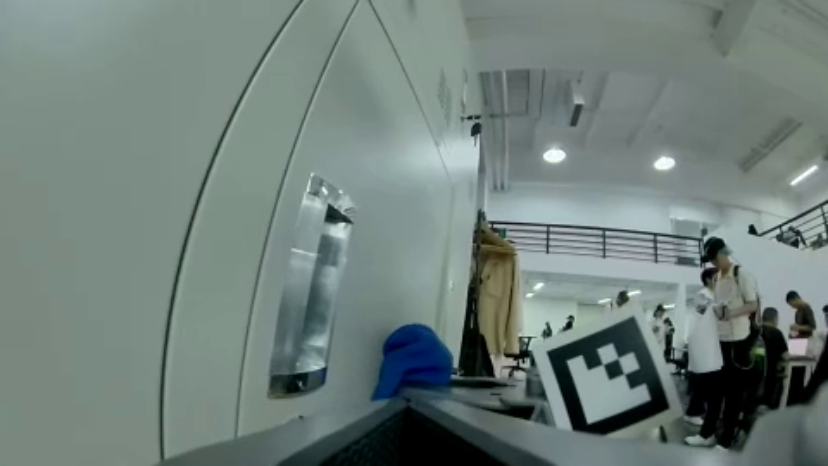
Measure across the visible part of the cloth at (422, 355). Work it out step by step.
True size: about 5.5 cm
Edges: (380, 366), (447, 350)
Size in pixels = sqrt((447 - 380)^2 + (366 - 350)^2) = 69 px
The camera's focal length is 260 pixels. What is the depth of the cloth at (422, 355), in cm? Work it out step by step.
Depth = focal length * true size / size in pixels = 260 * 5.5 / 69 = 20.7 cm
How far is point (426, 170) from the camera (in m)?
0.277
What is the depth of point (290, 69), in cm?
9.4
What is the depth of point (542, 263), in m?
5.000
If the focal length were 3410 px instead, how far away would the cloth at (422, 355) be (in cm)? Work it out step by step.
Depth = focal length * true size / size in pixels = 3410 * 5.5 / 69 = 271.8 cm
